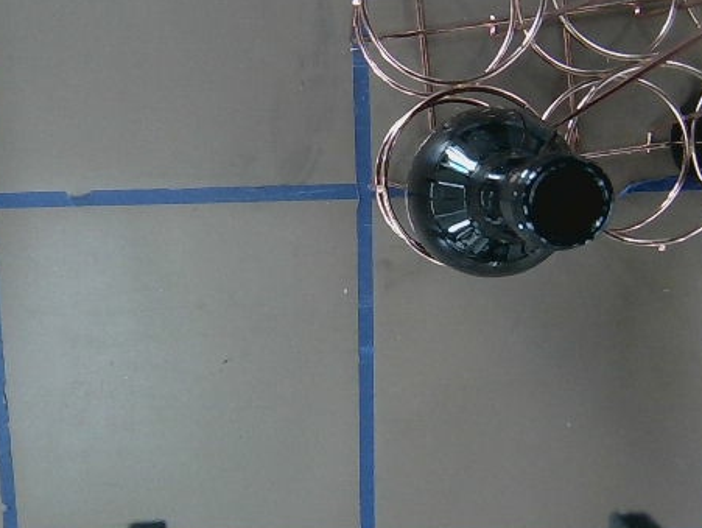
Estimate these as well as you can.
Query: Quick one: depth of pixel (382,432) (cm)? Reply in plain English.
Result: From where the picture was taken, pixel (382,432) is about 48.0 cm away.
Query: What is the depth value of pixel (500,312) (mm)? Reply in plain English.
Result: Pixel (500,312) is at a depth of 469 mm.
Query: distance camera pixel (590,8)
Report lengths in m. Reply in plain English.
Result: Seen from the camera, pixel (590,8) lies at a depth of 0.441 m.
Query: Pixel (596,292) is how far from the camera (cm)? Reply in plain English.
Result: From where the picture was taken, pixel (596,292) is about 46.7 cm away.
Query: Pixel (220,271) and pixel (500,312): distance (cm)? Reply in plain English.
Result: The distance separating pixel (220,271) and pixel (500,312) is roughly 18.3 cm.
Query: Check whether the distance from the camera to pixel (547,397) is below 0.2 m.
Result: No
